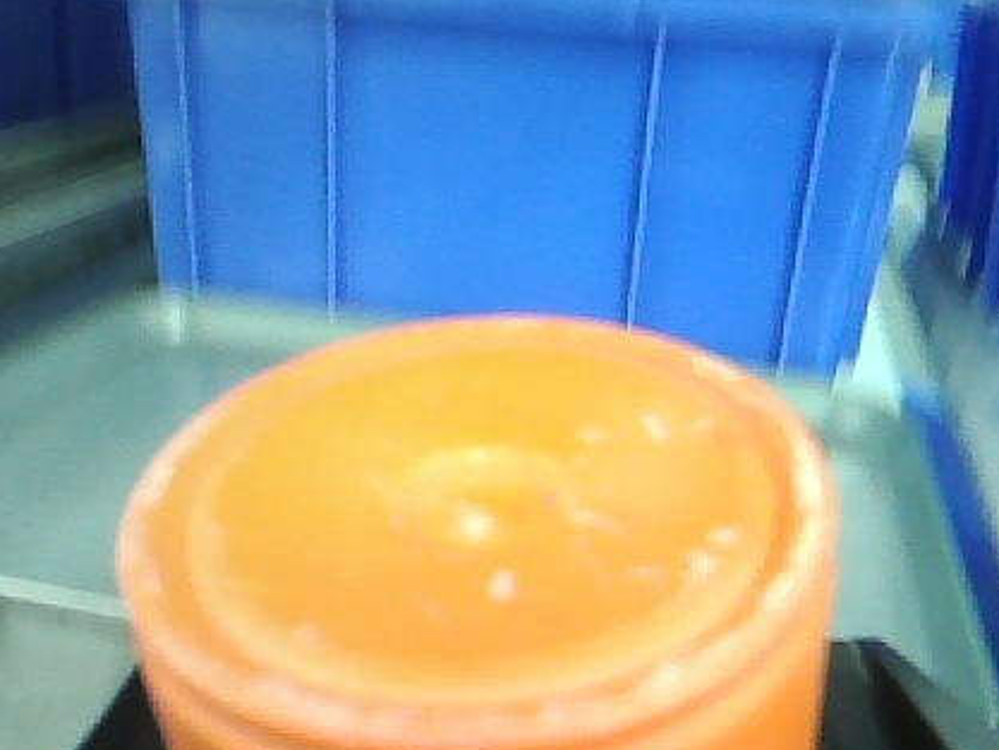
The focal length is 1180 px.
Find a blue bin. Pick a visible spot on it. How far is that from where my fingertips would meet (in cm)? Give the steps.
Where the fingertips would meet: pixel (498, 694), depth ≈ 12.0 cm
Blue bin: pixel (415, 132), depth ≈ 50.6 cm
Ahead = object depth - fingertip depth = 50.6 - 12.0 = 38.6 cm
Right of the fingertips ≈ -3.5 cm
Down from the fingertips ≈ -14.4 cm
Distance = sqrt(ahead^2 + right^2 + down^2) = sqrt(38.6^2 + (-3.5)^2 + (-14.4)^2) = 41.3 cm
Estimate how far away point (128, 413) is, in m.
0.47
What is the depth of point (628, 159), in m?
0.49
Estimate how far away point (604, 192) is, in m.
0.50
